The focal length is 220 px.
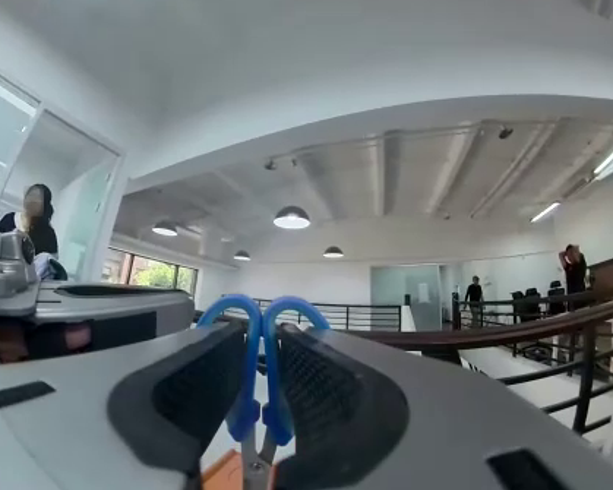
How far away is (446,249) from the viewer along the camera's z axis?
6329 millimetres

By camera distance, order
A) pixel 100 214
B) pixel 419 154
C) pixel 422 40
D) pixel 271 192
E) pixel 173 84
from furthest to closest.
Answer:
pixel 271 192 > pixel 419 154 > pixel 173 84 > pixel 100 214 > pixel 422 40

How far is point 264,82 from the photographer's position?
1599 millimetres

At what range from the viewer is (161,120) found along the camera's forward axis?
2.08 meters

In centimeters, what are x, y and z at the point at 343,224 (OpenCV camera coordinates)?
(118.6, -64.5, 723.1)

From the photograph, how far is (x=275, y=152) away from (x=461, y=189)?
5.20 m

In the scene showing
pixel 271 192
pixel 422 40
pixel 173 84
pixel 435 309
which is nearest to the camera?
pixel 422 40

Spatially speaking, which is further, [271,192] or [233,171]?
[271,192]

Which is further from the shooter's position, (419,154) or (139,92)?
(419,154)

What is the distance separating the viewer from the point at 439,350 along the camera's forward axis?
855 millimetres

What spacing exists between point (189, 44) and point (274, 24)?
1.02 meters

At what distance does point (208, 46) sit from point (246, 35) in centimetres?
47.6

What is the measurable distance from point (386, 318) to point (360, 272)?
1612mm

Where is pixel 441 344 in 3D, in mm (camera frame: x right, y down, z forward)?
(555, 410, 850)

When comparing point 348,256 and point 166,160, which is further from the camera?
point 348,256

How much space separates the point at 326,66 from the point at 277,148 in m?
0.78

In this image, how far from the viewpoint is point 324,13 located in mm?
1541

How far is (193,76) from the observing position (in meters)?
2.09

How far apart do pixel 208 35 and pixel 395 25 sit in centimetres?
193.9

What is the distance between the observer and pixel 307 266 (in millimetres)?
7488

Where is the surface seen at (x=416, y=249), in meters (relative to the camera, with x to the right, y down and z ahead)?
(3.289, 0.179, 6.574)

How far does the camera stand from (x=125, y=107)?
66.79 inches

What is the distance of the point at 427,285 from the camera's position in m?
7.04
